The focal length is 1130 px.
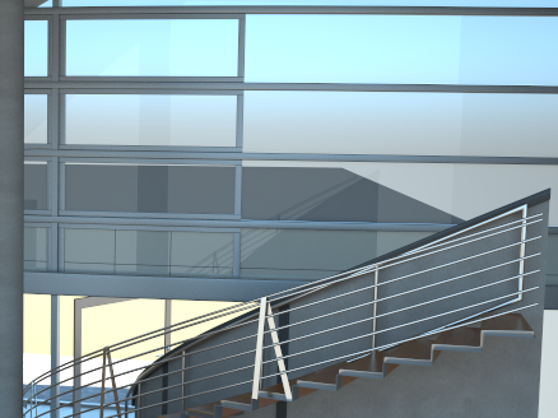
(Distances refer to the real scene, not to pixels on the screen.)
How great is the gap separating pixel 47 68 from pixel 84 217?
204cm

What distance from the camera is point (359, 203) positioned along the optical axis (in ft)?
48.6

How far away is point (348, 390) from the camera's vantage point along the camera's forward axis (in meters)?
9.83

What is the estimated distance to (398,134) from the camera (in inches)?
582

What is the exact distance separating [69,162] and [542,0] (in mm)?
6383

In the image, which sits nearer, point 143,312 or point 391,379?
point 391,379

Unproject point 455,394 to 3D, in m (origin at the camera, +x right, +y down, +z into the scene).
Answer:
(1.46, 1.55, 9.54)

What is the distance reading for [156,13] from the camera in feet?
48.2

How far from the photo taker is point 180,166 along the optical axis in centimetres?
1482

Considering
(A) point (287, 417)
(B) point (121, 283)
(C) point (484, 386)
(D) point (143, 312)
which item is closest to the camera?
(C) point (484, 386)

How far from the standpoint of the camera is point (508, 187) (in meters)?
14.9

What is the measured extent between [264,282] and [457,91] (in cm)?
344

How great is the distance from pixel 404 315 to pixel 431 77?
5.81m

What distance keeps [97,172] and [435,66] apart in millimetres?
4561

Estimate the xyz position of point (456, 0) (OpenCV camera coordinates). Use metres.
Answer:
(2.22, -2.62, 14.79)

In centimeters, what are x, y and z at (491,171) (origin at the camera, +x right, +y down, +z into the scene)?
(269, -47, 1489)

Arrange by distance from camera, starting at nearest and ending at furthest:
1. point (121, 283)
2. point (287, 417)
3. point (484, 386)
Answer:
point (484, 386), point (287, 417), point (121, 283)

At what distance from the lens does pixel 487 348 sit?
373 inches

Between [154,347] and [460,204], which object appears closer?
[460,204]

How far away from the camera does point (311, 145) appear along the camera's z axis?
1476 cm

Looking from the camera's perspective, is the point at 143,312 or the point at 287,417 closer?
the point at 287,417

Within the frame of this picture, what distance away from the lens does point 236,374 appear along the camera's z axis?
1051 cm

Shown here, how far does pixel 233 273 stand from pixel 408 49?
3.62 m
